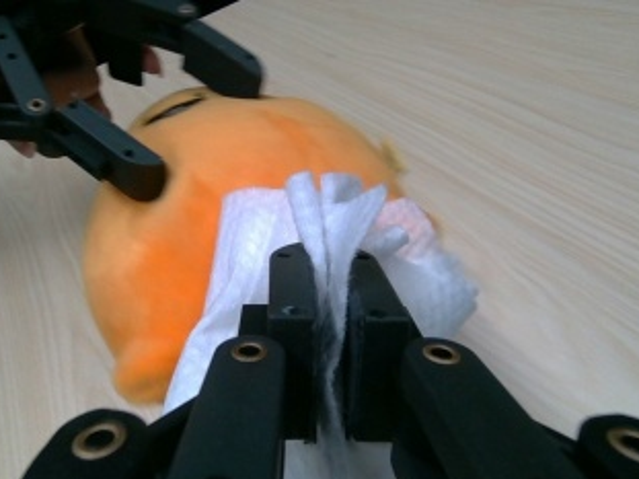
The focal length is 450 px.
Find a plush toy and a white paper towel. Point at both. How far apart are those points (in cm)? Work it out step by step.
Plush toy: pixel (235, 144), depth ≈ 15.0 cm
White paper towel: pixel (337, 218), depth ≈ 10.3 cm
Offset across the image ≈ 3.9 cm
Depth offset = 15.0 - 10.3 = 4.7 cm
Straight-line distance = √(offset across the image² + depth offset²) = √(3.9² + 4.7²) = 6.1 cm
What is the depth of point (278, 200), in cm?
12.1
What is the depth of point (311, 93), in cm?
35.1
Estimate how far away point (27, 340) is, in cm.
24.1
